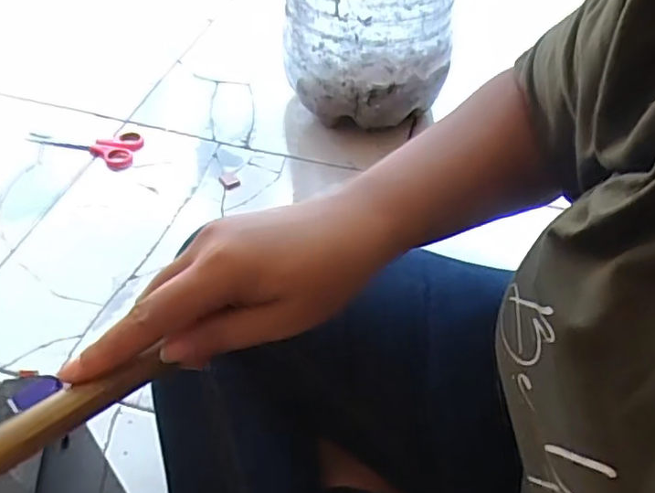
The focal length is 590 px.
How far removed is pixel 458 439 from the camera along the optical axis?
0.410 meters

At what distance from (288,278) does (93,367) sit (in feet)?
0.277

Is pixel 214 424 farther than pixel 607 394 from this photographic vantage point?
Yes

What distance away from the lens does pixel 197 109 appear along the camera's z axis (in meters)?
0.978

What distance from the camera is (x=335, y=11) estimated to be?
73.5 cm

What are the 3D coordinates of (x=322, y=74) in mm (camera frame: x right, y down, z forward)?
(-6, -232, 797)

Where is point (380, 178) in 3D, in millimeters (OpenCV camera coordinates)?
(27, -35, 301)

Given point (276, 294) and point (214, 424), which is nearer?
point (276, 294)

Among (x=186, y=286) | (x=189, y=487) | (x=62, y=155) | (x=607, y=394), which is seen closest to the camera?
(x=607, y=394)

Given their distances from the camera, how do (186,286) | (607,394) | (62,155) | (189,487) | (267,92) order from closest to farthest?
1. (607,394)
2. (186,286)
3. (189,487)
4. (62,155)
5. (267,92)

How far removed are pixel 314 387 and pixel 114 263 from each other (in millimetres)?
376

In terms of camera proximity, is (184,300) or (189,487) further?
(189,487)

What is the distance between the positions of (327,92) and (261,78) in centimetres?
30.7

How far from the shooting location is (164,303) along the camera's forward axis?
244 millimetres

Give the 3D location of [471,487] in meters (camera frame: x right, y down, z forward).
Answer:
(0.100, 0.167, 0.409)

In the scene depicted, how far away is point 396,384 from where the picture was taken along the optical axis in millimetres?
409

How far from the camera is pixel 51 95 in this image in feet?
7.404

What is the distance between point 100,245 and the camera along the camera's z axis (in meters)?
0.705

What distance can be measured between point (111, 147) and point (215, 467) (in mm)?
552

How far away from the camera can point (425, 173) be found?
30.8 cm

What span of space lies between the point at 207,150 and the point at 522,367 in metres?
0.661

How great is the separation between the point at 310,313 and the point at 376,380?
16.2 cm

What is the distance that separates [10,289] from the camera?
26.08 inches
